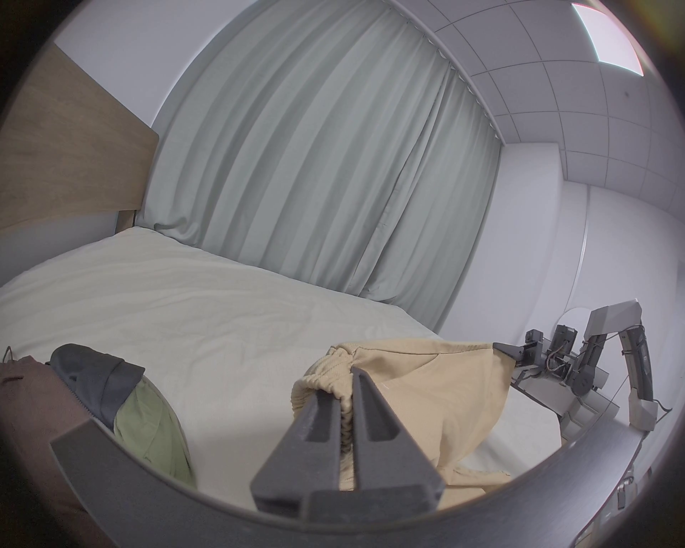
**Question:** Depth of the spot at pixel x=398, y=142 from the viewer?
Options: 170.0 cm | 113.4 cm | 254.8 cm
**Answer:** 113.4 cm

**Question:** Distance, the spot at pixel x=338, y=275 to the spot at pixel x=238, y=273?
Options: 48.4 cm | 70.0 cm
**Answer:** 70.0 cm

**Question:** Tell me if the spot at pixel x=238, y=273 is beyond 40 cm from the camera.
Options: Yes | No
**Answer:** Yes

